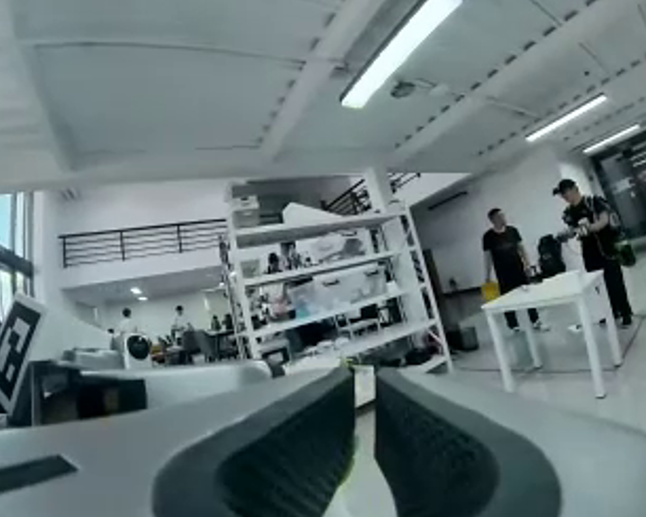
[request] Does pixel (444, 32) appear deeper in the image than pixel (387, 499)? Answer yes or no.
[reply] yes
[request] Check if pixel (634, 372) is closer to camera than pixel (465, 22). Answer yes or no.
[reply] yes
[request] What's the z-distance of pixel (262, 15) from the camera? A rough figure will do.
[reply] I'd estimate 1.7 m.
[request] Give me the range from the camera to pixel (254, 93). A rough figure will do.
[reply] Estimated at 2.5 m.
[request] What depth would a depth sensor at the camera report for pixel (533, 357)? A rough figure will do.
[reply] I'd say 2.4 m.
